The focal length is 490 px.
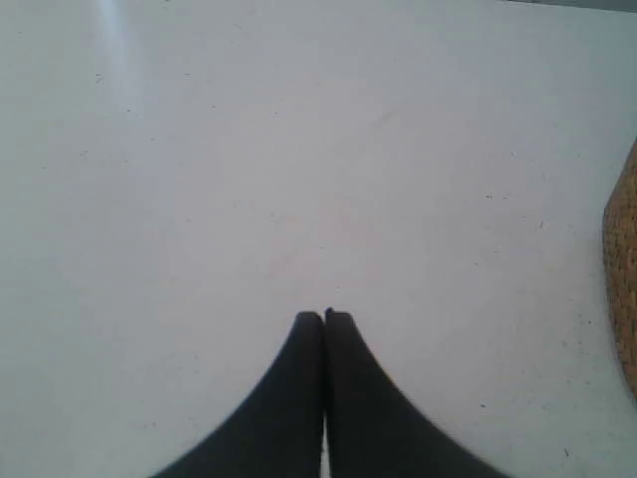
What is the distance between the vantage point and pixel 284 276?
290 mm

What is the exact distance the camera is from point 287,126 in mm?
410

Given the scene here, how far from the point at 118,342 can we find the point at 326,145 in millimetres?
215

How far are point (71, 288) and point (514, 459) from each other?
9.49 inches

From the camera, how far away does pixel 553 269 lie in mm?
307

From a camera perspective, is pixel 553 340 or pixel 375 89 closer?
pixel 553 340

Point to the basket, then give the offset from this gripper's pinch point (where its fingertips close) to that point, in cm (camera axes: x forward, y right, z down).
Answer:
(624, 289), offset (15.7, 17.0, 0.9)

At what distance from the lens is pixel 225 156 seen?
1.228 feet

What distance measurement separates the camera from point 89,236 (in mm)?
305

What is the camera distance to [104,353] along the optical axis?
24.8cm

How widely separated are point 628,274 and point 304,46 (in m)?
0.384

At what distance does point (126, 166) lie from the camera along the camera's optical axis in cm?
35.8

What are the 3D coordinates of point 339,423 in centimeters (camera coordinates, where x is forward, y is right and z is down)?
(7.3, 0.3, 3.1)

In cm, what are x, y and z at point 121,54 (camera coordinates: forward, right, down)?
(49.0, -19.3, -16.1)

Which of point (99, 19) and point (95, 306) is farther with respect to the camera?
point (99, 19)

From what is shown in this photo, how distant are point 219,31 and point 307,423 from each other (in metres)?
0.543

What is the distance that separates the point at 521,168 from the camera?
38.5 cm
